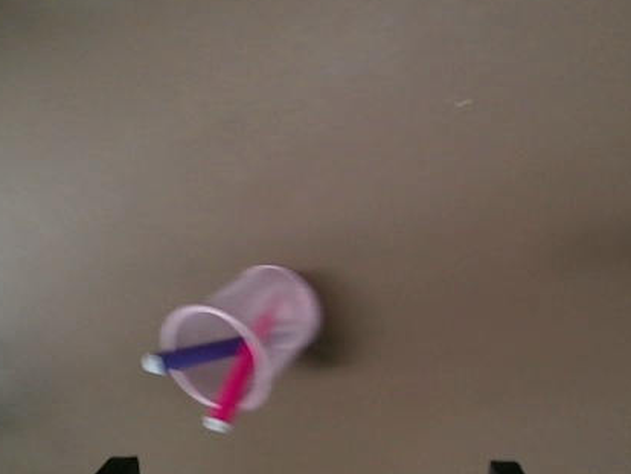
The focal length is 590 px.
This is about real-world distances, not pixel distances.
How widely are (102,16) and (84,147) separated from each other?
122 mm

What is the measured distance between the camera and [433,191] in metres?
0.430

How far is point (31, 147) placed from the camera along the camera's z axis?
23.78 inches

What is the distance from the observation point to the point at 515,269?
419mm

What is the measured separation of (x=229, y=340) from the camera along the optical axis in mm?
447

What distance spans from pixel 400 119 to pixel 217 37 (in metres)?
0.162

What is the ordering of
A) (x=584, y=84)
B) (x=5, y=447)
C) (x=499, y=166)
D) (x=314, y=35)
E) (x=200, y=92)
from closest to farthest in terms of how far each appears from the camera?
(x=584, y=84) < (x=499, y=166) < (x=314, y=35) < (x=200, y=92) < (x=5, y=447)

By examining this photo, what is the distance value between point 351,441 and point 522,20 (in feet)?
1.250

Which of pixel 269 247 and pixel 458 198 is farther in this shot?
pixel 269 247

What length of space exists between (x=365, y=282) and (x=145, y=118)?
23.9 cm

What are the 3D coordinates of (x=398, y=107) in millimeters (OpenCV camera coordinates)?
(60, -92, 423)

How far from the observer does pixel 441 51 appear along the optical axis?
39.8 cm

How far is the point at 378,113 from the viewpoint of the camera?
43.1 centimetres

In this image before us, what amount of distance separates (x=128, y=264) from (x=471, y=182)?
35.1 cm

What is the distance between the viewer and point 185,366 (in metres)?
0.434

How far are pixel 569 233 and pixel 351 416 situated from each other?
0.843 ft

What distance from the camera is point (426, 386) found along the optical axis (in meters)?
0.484

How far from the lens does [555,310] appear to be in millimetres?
415

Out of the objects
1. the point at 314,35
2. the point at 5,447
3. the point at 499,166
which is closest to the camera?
the point at 499,166

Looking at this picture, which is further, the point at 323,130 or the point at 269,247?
the point at 269,247

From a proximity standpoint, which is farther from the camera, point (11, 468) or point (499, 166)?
point (11, 468)

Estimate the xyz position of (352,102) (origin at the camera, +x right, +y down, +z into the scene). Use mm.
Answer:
(28, -98, 438)

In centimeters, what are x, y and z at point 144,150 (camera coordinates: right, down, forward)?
(-15.2, -7.7, 54.0)
